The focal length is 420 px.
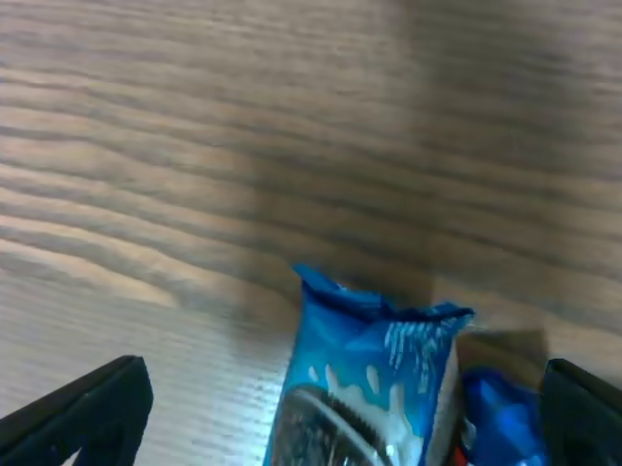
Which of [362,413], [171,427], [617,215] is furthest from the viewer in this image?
[171,427]

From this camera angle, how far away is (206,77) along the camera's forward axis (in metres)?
0.161

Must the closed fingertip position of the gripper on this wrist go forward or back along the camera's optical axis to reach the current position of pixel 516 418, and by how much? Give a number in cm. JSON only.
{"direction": "forward", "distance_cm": 2.0}

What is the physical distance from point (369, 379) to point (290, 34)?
0.124 metres

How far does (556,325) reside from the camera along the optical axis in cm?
13.3

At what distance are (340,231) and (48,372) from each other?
12.5cm

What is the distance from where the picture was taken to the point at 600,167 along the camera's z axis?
13.3 cm

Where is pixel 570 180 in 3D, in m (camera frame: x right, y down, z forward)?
(0.087, -0.018, 0.135)

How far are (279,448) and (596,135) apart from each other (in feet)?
0.459

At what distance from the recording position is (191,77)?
0.534 feet

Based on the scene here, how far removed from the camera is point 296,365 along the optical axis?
11.5 centimetres

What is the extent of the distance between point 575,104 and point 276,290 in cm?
12.2

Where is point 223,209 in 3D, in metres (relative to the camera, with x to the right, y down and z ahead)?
(-0.032, -0.009, 0.157)

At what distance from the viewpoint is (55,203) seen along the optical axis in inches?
6.72

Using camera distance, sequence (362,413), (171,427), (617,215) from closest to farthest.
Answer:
(362,413)
(617,215)
(171,427)

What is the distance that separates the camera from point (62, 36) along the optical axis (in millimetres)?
174

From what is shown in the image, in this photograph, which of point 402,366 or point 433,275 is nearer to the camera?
point 402,366

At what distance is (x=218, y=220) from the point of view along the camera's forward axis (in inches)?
6.20

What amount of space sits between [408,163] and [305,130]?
0.129 ft

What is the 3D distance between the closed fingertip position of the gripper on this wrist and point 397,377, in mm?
17

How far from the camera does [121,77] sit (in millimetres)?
168

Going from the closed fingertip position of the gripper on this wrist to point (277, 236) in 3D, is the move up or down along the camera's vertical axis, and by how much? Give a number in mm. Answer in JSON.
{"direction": "up", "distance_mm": 33}

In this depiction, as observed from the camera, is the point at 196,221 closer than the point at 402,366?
No

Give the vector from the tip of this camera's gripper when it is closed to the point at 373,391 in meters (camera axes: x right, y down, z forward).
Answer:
(0.010, 0.005, 0.006)

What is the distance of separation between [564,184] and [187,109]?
138 millimetres

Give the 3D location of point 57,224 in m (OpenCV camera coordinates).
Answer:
(-0.098, -0.003, 0.170)
